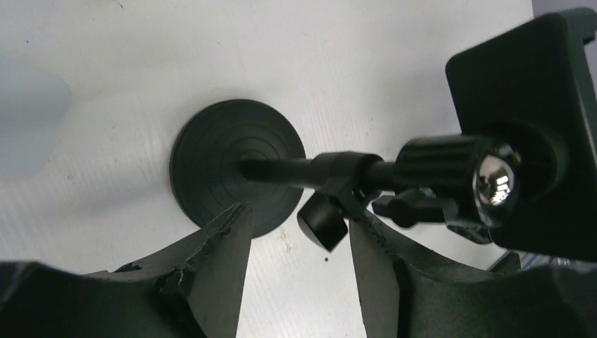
hand lateral shift for the flat black holder plate at (528, 134): right: 3.2 inches
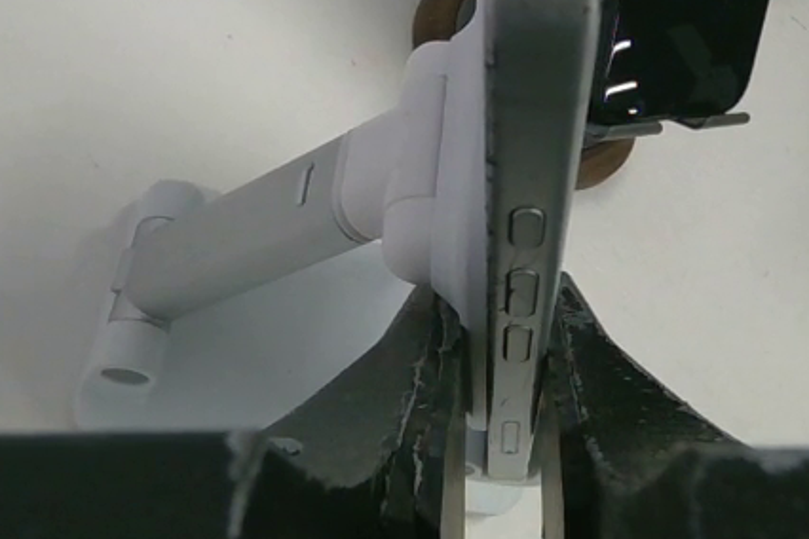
hand lateral shift for the white stand at (272, 226): left: 1.6 inches
